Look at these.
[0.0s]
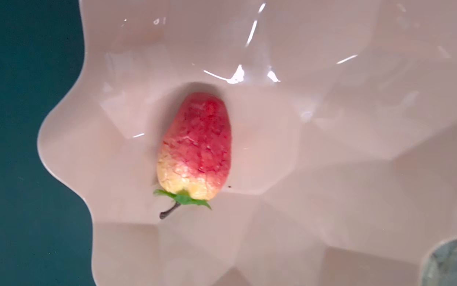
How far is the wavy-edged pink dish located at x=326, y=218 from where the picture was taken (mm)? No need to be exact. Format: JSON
{"value_mm": 192}
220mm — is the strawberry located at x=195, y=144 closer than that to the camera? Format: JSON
{"value": true}
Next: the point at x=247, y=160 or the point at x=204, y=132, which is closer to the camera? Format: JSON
{"value": "point at x=204, y=132"}
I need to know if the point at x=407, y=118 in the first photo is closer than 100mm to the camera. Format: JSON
{"value": false}
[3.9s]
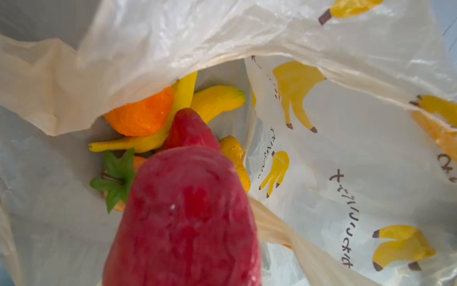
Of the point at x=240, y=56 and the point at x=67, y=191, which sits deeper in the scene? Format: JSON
{"value": "point at x=67, y=191"}
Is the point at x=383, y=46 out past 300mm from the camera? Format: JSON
{"value": false}
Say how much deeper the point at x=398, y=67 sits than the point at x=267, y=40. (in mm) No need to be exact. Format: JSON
{"value_mm": 21}
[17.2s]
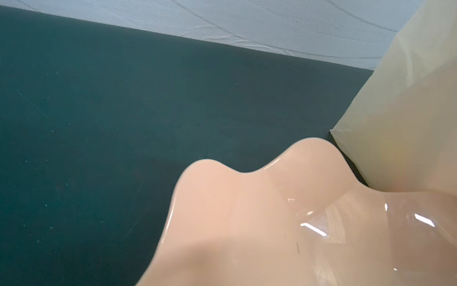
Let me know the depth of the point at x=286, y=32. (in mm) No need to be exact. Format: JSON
{"value_mm": 439}
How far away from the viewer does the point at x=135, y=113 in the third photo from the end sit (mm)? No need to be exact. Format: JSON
{"value_mm": 172}
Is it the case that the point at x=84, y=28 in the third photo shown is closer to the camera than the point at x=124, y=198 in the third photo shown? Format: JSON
{"value": false}
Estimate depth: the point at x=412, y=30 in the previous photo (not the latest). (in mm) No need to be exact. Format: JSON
{"value_mm": 150}
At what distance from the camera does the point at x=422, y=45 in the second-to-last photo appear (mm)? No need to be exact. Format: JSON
{"value_mm": 152}
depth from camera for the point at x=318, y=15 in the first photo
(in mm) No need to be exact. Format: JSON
{"value_mm": 165}
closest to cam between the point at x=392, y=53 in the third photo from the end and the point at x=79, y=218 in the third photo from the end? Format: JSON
{"value": "point at x=392, y=53 in the third photo from the end"}
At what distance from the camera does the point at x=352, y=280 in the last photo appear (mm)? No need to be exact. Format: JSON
{"value_mm": 182}
